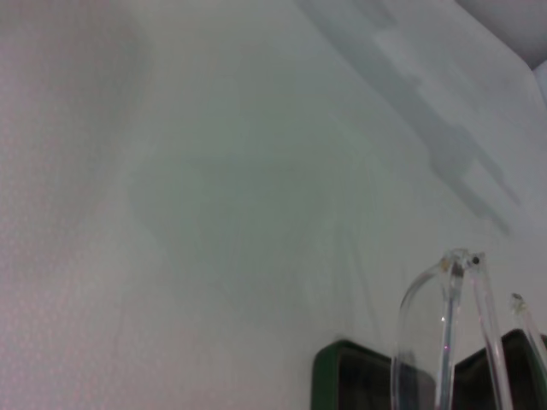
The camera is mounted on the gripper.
Relative to the camera, is the spot at pixel 521,149 farther off than the spot at pixel 56,119?
A: Yes B: No
A
Please verify whether the lens is less than 18 in from the spot at pixel 129,344.
A: No B: Yes
B
Which is nearer in depth, the spot at pixel 446,165 or the spot at pixel 285,182?
A: the spot at pixel 446,165 B: the spot at pixel 285,182
B
Is the spot at pixel 312,75 more distant from the camera than 33 in?
A: No B: Yes
A
Estimate depth: the spot at pixel 77,377.
A: 4 in B: 7 in
B
What distance separates the spot at pixel 446,165 from the spot at pixel 285,182?
A: 16 in B: 8 in
B
Report the point-to-point distance between the spot at pixel 129,344 and the spot at pixel 56,119.
A: 6 in B: 4 in
B
